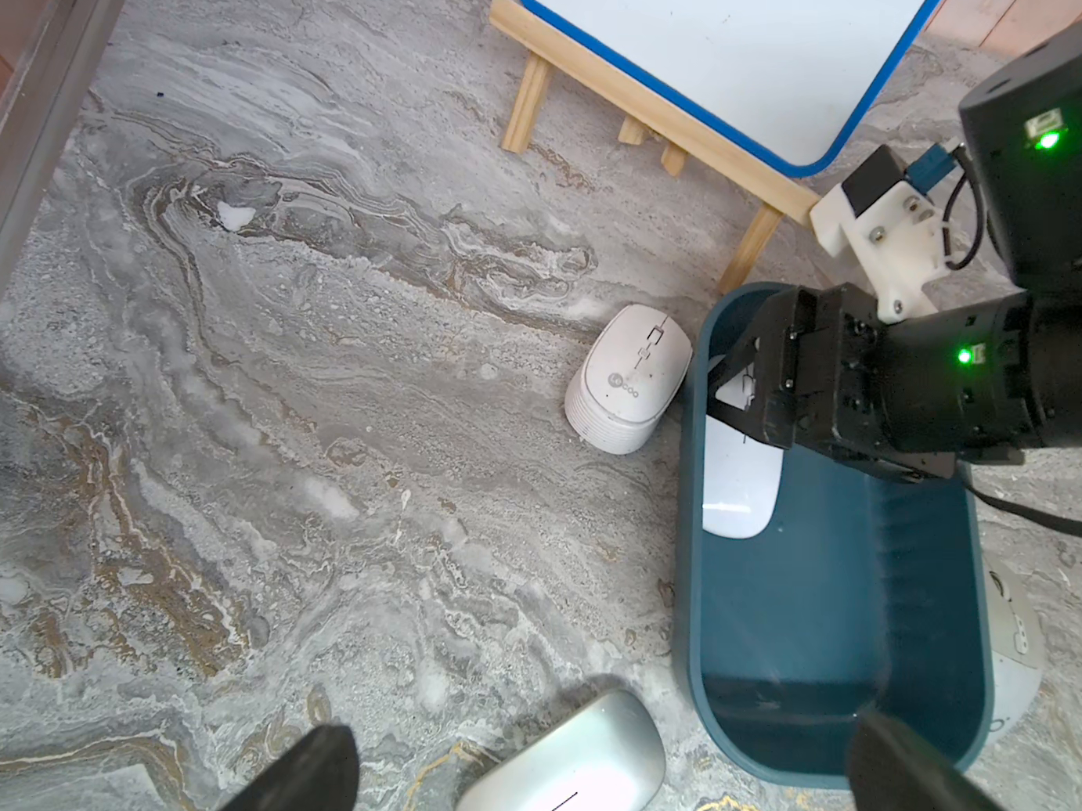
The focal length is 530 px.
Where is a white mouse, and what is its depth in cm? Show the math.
Pixel: (625, 385)
Edge pixels: (589, 442), (667, 315)
Size in pixels = √((667 − 589)² + (442 − 315)²) = 149 px
Real size ≈ 9.1 cm
Distance = focal length × real size ÷ size in pixels = 530 × 9.1 ÷ 149 = 32.4 cm
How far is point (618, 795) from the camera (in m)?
0.262
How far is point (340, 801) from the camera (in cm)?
9.5
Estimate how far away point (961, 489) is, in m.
0.295
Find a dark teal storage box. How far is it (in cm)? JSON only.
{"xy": [833, 614], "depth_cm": 32.2}
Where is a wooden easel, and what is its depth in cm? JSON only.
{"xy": [655, 118], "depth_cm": 29.3}
